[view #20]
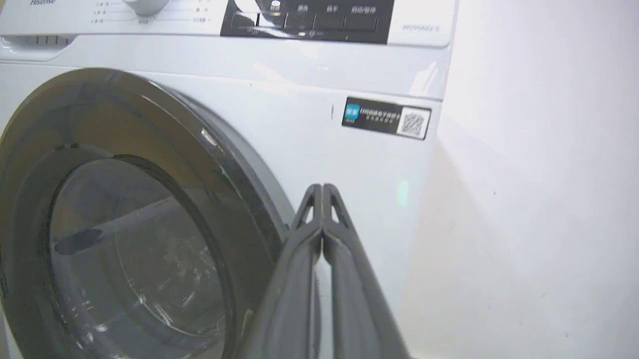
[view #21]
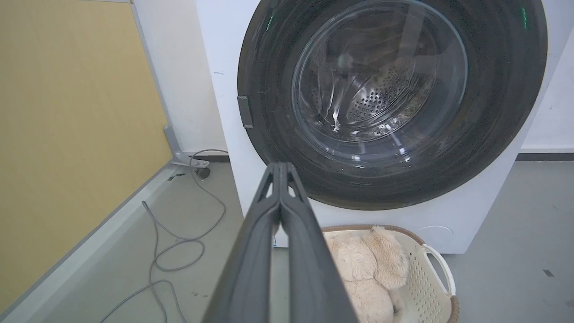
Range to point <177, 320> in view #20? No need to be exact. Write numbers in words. Thirty-four centimetres.
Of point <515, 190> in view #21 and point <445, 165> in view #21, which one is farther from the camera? Point <515, 190> in view #21.
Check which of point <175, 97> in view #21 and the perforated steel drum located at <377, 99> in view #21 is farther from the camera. Point <175, 97> in view #21.
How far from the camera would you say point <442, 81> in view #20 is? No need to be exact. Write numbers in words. Eighteen centimetres.
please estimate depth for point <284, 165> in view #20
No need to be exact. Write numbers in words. Twenty-two centimetres.
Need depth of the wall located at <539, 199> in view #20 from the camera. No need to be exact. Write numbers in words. Sixty centimetres.
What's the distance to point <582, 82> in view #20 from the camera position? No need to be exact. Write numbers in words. Fifty-three centimetres.
